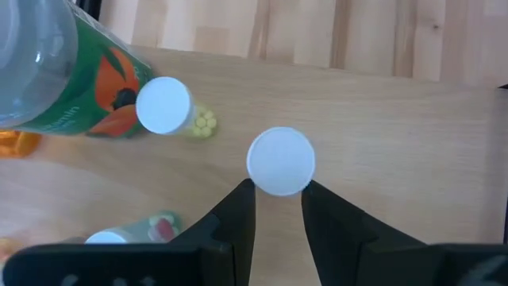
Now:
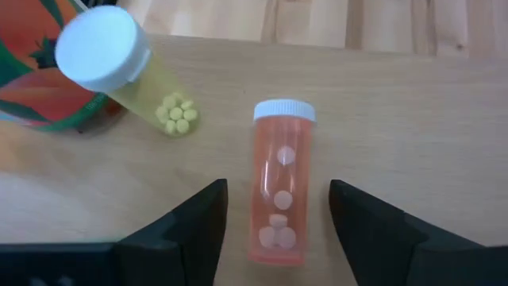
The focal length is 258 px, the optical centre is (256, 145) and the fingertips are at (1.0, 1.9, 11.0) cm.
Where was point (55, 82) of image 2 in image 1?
[121, 115]
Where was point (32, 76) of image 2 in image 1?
[110, 116]
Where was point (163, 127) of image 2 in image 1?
[191, 133]
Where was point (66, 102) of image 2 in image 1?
[125, 125]
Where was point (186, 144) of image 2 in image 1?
[210, 145]
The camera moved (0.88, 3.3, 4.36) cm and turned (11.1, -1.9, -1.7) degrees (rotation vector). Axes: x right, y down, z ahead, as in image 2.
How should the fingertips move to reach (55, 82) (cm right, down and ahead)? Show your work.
Same point in image 1: (121, 115)
Lens distortion: small
Corrected for the turn = (121, 115) rotated by (-11.1, 1.9, 1.7) degrees = (133, 161)
Disparity in y = 161 - 82 = 79 px
Pixels from centre = 161 - 145 = 16 px
Depth = (focal length * move down - pixels from centre * move ahead) / disparity = (258 * 3.3 - 16 * 4.36) / 79 = (851.4 - 69.76) / 79 = 781.64 / 79 = 9.9 cm
Right of the camera = (x - centre x) * depth / focal length = (55 - 256) * 9.9 / 258 = -7.7 cm
Down from the camera = (y - centre y) * depth / focal length = (82 - 145) * 9.9 / 258 = -2.4 cm
From the fingertips = (right, down, depth) - fingertips = (-7.7, -2.4, 9.9) - (1.0, 1.9, 11.0) = (-8.7, -4.3, -1.1) cm
Is that point where the fingertips would close? no
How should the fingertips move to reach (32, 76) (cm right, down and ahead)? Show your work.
Same point in image 1: (110, 116)
Lens distortion: small
Corrected for the turn = (110, 116) rotated by (-11.1, 1.9, 1.7) degrees = (122, 162)
Disparity in x = 122 - 32 = 90 px
Pixels from centre = 122 - 256 = -134 px
Depth = (focal length * move right - pixels from centre * move ahead) / disparity = (258 * 0.88 - (-134) * 4.36) / 90 = (227.04 - (-584.24)) / 90 = 811.28 / 90 = 9.0 cm
Right of the camera = (x - centre x) * depth / focal length = (32 - 256) * 9.0 / 258 = -7.8 cm
Down from the camera = (y - centre y) * depth / focal length = (76 - 145) * 9.0 / 258 = -2.4 cm
From the fingertips = (right, down, depth) - fingertips = (-7.8, -2.4, 9.0) - (1.0, 1.9, 11.0) = (-8.8, -4.3, -2.0) cm
Is that point where the fingertips would close? no
